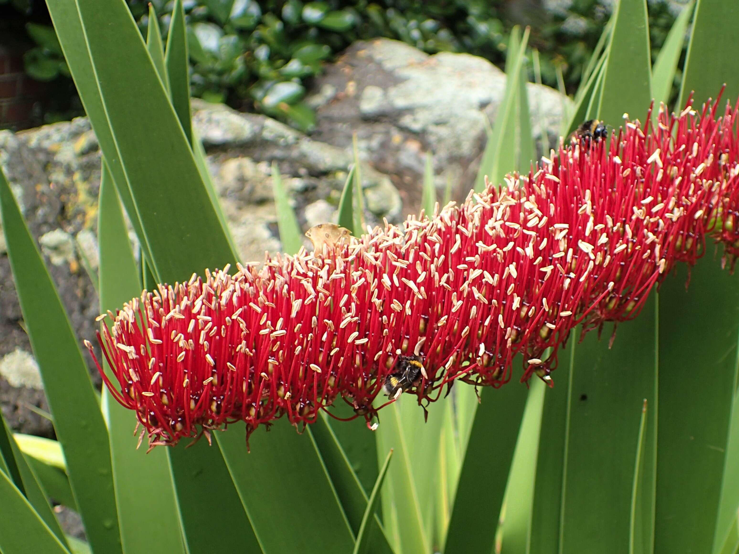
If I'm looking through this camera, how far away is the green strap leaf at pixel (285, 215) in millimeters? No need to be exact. 453 mm
